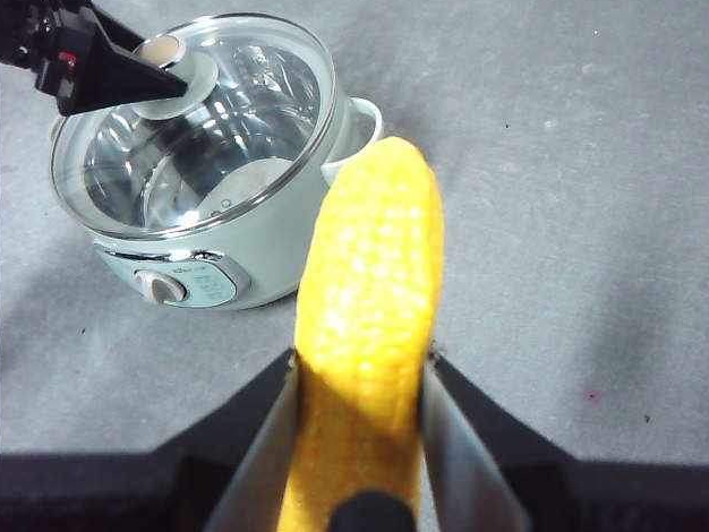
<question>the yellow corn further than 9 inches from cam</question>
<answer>No</answer>
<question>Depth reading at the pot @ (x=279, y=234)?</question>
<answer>It's 15.2 inches away.</answer>
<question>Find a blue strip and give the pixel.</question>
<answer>I don't see any blue strip in this image.</answer>
